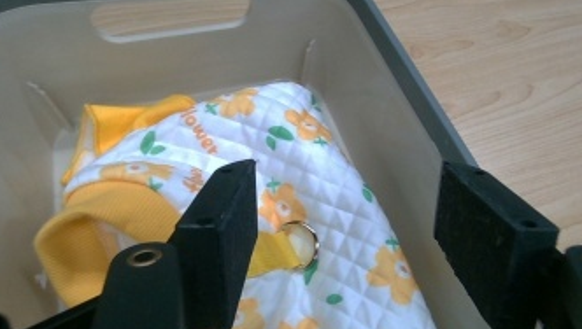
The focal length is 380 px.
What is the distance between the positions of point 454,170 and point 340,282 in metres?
0.10

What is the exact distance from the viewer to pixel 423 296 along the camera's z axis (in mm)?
187

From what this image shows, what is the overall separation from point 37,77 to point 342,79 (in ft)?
0.56

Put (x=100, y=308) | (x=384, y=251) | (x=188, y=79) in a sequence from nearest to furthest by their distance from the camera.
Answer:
(x=100, y=308), (x=384, y=251), (x=188, y=79)

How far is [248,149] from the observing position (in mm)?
202

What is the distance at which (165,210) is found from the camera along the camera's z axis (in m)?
0.16

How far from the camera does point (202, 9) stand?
0.28m

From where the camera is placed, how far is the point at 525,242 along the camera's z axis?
67 mm

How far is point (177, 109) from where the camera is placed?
0.21 m

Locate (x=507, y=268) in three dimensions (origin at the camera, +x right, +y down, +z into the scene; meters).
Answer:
(0.041, 0.020, 0.070)

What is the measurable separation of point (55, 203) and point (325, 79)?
0.18 m

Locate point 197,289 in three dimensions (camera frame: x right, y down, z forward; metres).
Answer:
(-0.018, 0.024, 0.075)

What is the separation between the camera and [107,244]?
0.540 ft

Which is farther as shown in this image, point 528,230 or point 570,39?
point 570,39

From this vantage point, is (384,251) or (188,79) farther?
(188,79)

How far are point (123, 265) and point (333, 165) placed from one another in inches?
5.40

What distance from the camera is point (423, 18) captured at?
0.33 m
